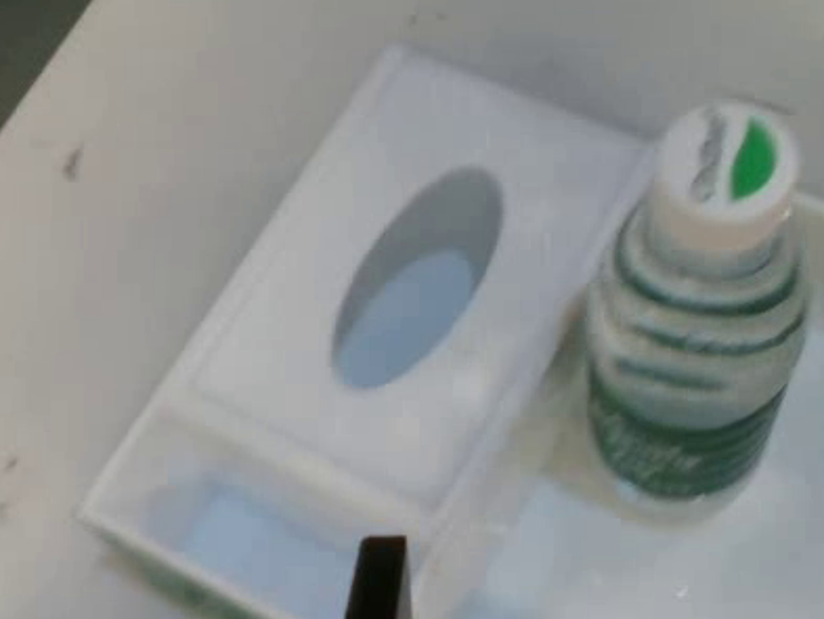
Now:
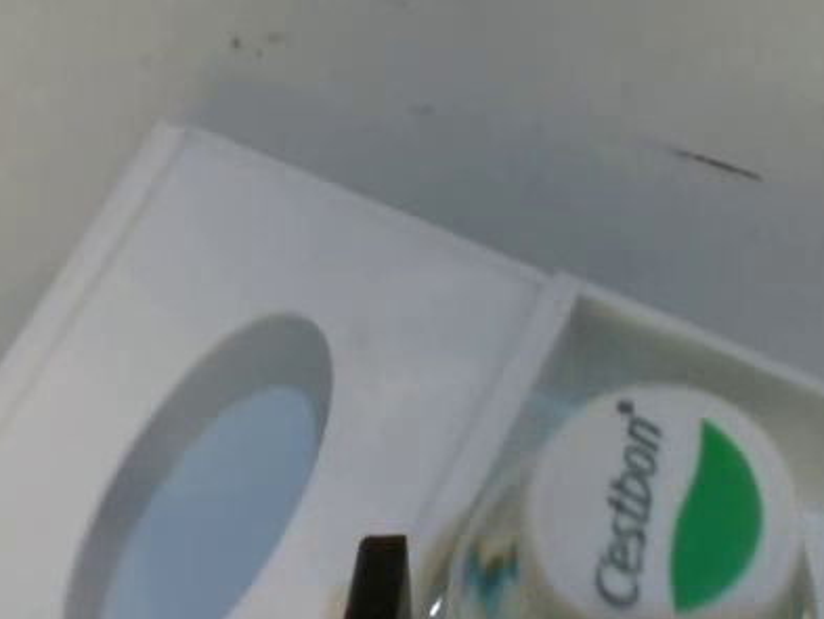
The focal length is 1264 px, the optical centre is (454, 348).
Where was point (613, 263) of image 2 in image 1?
hidden
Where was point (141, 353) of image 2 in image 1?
[377, 188]
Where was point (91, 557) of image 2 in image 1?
[343, 315]
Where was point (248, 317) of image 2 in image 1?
[446, 168]
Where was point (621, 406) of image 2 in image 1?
[703, 119]
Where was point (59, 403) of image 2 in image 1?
[325, 217]
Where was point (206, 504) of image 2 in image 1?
[397, 321]
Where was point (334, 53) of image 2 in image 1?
[484, 28]
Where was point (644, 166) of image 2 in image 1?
[709, 107]
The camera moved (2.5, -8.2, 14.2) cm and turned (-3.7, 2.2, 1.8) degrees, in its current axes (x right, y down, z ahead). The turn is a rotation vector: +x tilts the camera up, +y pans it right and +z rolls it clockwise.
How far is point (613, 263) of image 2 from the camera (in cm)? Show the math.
Match in image 1: hidden, so can't triangulate
Depth by eye ~ 36.7 cm
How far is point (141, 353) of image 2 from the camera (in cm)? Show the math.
Match in image 1: (377, 188)
Lens distortion: small
Corrected for the turn = (377, 188) rotated by (3.7, -2.2, -1.8) degrees = (321, 107)
Disparity in y = 107 - 353 = -246 px
Pixels from centre = 107 - 348 = -241 px
Depth = (focal length * move down - pixels from centre * move ahead) / disparity = (1264 * (-8.2) - (-241) * 14.2) / (-246) = (-10364.8 - (-3422.2)) / (-246) = -6942.6 / (-246) = 28.2 cm
